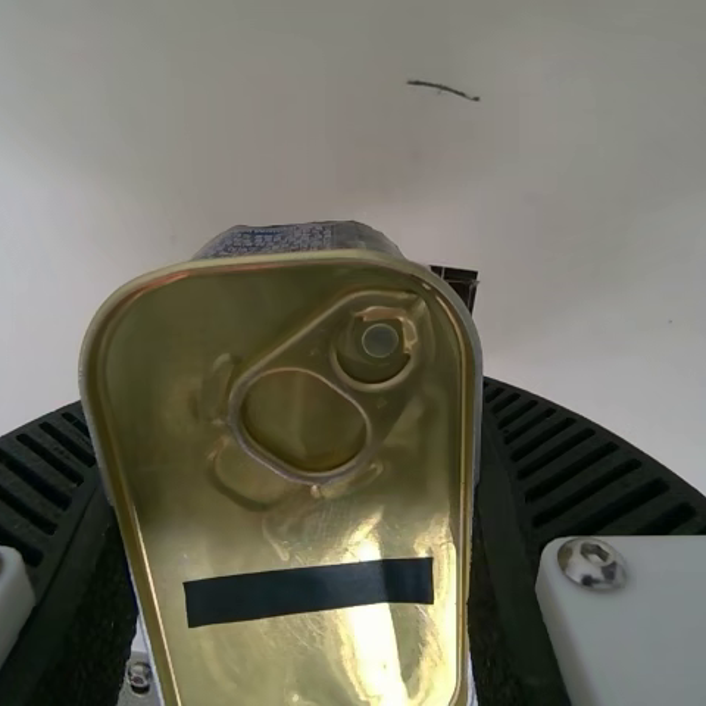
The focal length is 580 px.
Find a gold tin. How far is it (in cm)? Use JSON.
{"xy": [305, 514], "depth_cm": 8.6}
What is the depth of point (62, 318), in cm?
21.3
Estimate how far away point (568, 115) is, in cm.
17.9
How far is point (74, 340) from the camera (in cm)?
21.6
